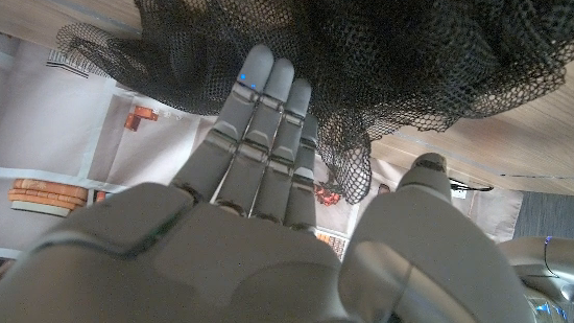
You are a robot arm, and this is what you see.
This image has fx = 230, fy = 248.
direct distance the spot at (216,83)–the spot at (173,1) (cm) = 7.2
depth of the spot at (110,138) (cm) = 54.3
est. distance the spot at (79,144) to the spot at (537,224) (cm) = 224.6
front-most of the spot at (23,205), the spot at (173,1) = spot at (173,1)
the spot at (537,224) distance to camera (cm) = 139.7
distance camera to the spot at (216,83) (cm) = 23.5
